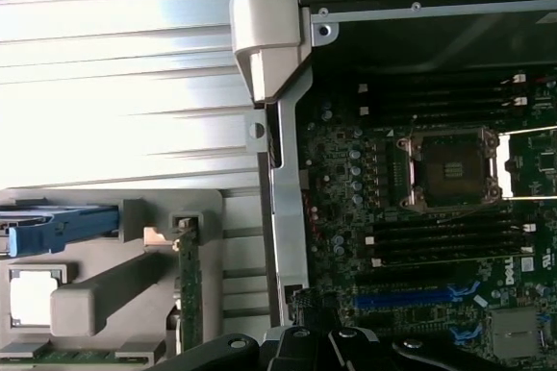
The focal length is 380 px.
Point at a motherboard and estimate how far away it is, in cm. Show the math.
Position in the image: (452, 191)
Edges: (449, 75), (451, 339)
Span in the image = sqrt((451 - 449)^2 + (339 - 75)^2) = 264 px
Actual span ≈ 24.8 cm
Distance = focal length * actual span / span in the image = 380 * 24.8 / 264 = 35.7 cm
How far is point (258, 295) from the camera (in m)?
0.374
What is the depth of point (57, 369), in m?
0.367
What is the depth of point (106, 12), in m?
0.362
